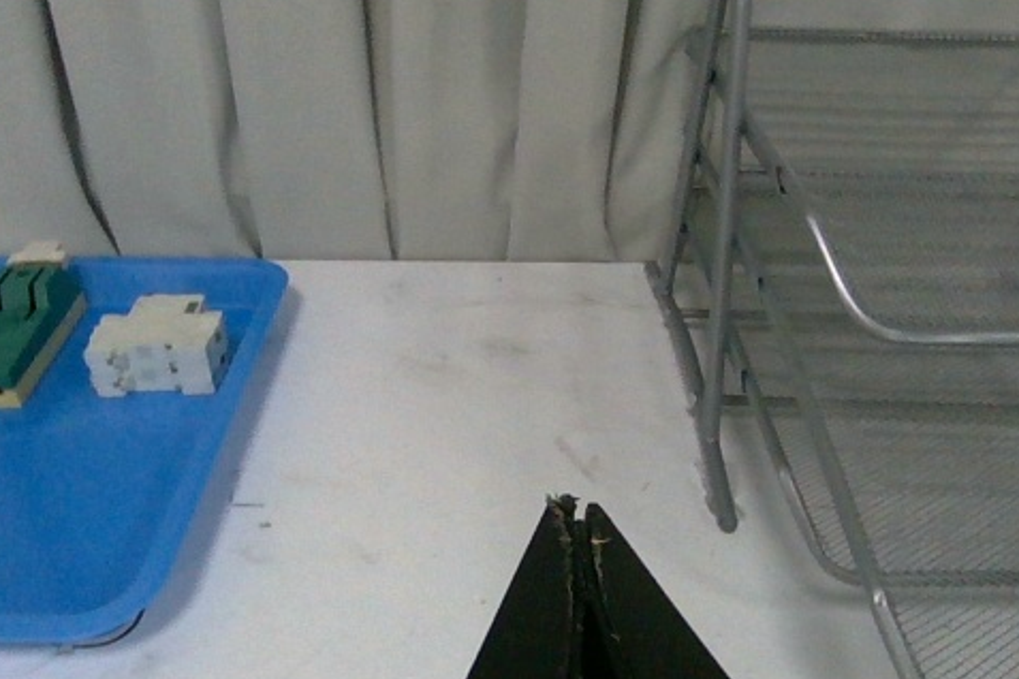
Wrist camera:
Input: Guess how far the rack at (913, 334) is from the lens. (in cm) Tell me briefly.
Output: Looks like 32.7 centimeters.
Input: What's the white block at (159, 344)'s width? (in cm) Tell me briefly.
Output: About 8.4 centimeters.
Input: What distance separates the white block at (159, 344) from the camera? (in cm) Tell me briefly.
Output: It's roughly 53.0 centimeters from the lens.
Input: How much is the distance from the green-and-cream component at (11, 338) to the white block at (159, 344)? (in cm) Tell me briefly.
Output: Estimated: 10.7 centimeters.
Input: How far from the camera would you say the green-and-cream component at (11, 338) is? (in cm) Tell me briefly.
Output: I'd say 55.1 centimeters.
